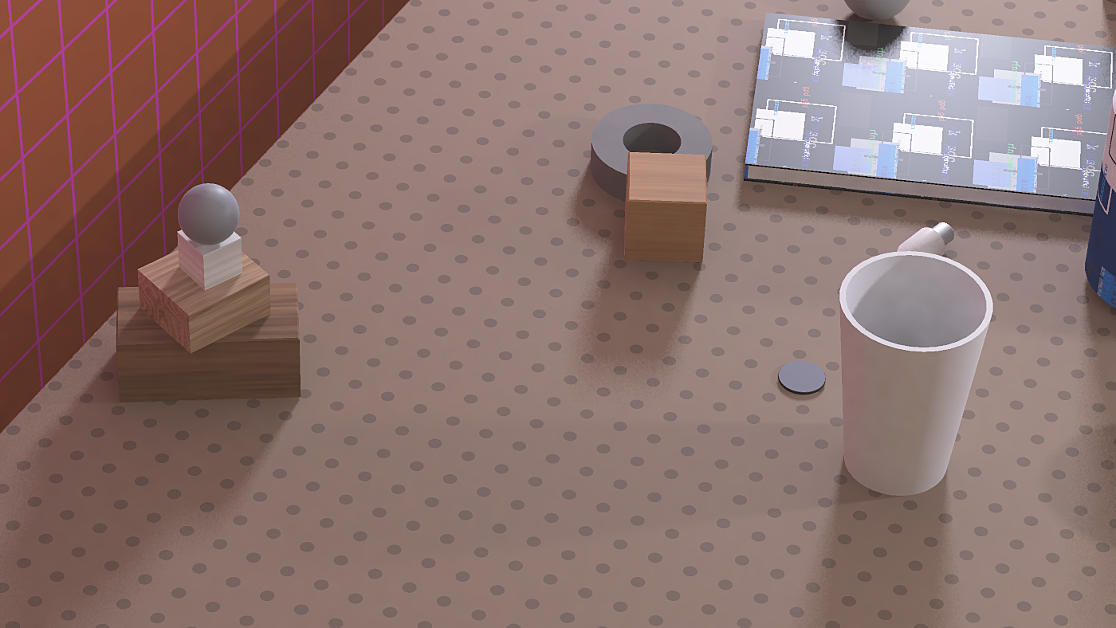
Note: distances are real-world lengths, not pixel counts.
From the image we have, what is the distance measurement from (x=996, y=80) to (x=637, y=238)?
0.838ft

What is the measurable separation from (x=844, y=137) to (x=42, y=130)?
43.8 centimetres

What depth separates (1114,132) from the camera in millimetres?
1830

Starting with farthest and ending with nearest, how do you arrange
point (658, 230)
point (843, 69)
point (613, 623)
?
point (843, 69)
point (658, 230)
point (613, 623)

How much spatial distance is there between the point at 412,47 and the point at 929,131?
0.301 metres

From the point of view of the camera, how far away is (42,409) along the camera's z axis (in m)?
1.805

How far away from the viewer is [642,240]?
6.225ft

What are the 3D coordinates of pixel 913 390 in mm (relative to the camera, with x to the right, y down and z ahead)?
(171, 37, 1720)

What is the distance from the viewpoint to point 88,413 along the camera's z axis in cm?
180.4

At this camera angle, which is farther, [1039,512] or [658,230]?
[658,230]

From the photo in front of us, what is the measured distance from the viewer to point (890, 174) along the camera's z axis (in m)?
1.951

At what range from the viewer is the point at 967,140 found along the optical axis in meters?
1.975

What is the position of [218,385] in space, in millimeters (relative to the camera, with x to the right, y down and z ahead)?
(-172, 36, 1808)

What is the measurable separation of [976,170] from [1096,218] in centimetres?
10.2

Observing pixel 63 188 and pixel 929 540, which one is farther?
pixel 63 188

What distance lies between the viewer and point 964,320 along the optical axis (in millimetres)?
1756

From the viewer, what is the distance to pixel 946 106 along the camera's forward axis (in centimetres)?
199.8
